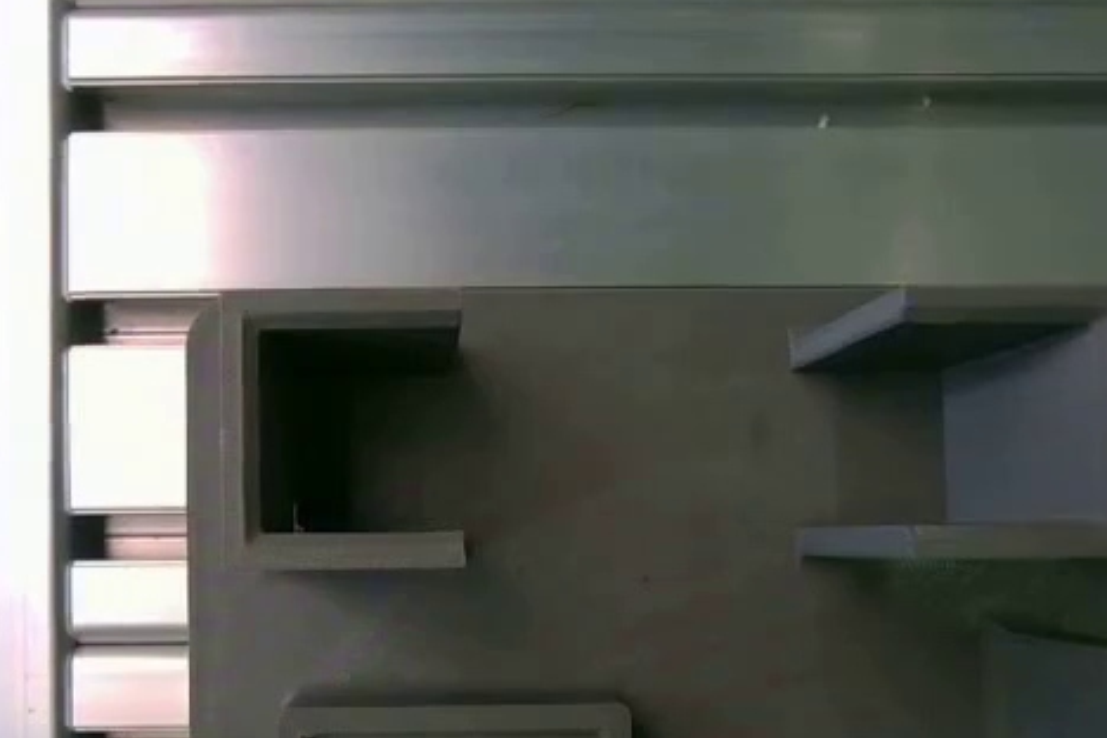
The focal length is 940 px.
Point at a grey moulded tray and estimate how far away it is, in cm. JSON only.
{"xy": [1037, 367], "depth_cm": 14.1}
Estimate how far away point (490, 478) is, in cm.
16.6
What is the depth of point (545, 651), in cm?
16.5
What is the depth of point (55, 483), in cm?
17.2
